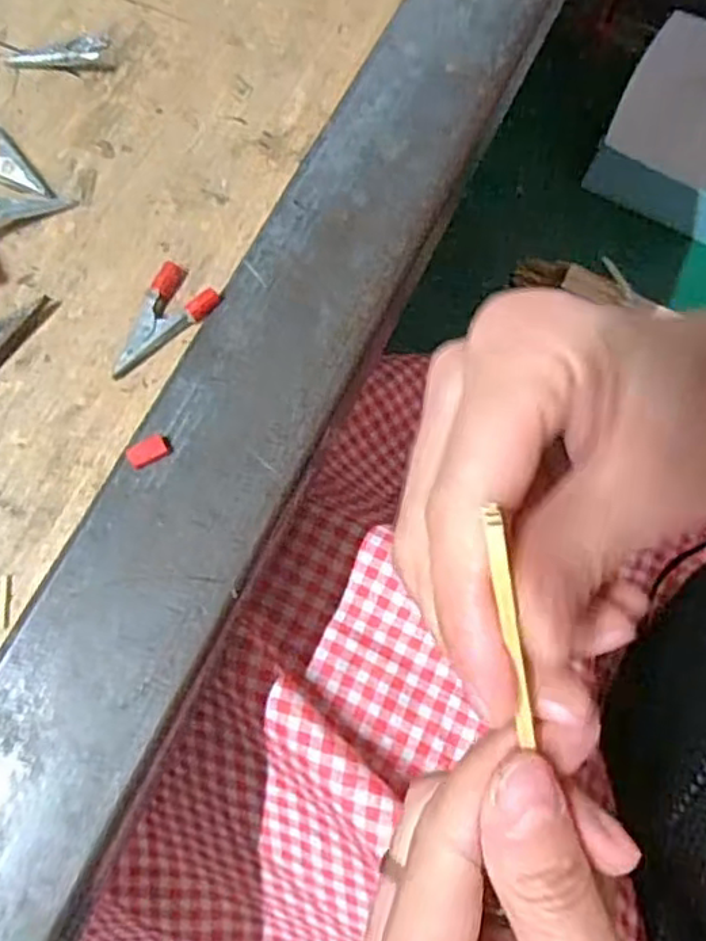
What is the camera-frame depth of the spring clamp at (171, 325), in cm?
27.8
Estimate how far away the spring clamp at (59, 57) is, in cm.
31.8
